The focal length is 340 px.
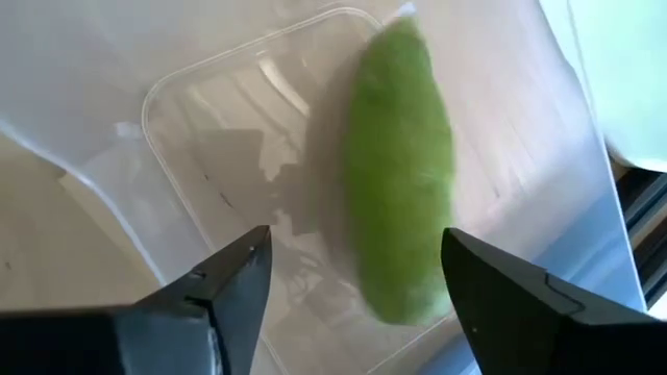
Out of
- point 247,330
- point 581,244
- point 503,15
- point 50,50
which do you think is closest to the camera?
point 247,330

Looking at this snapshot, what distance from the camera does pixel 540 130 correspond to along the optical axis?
202 mm

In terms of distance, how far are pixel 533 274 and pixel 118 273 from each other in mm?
151

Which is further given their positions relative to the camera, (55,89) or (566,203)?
(566,203)

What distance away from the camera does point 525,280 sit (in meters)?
0.07

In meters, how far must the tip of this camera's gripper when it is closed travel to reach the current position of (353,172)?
0.05

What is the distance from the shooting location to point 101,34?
131 mm

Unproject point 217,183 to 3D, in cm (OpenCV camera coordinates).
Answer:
(-5.1, -0.2, 14.9)

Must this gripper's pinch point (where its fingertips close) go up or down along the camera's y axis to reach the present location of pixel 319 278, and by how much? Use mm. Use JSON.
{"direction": "down", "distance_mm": 27}

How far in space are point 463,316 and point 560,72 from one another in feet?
0.60

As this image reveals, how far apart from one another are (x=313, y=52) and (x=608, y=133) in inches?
7.72

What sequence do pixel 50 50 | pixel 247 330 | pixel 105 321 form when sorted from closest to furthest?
1. pixel 105 321
2. pixel 247 330
3. pixel 50 50

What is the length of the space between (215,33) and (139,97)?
41mm

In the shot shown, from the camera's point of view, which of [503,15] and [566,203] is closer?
[503,15]

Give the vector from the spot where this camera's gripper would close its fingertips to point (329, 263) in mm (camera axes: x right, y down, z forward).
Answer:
(-12, 19, 60)

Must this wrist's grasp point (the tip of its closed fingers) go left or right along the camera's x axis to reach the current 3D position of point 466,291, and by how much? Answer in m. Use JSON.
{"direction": "right", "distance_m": 0.025}

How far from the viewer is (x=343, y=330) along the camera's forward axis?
175 mm

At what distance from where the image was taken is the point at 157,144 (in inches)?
5.53

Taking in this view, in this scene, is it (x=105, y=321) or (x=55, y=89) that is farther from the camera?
(x=55, y=89)

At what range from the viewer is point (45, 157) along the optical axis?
0.13 metres

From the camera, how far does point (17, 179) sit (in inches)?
5.02

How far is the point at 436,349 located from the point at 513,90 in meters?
0.15

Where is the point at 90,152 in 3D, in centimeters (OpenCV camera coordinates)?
(-9.6, -1.4, 13.4)

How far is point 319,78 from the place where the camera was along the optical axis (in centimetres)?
15.9

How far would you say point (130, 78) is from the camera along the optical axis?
135 mm

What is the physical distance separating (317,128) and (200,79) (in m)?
0.06

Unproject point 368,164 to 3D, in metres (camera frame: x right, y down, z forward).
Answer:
(0.015, -0.010, 0.147)
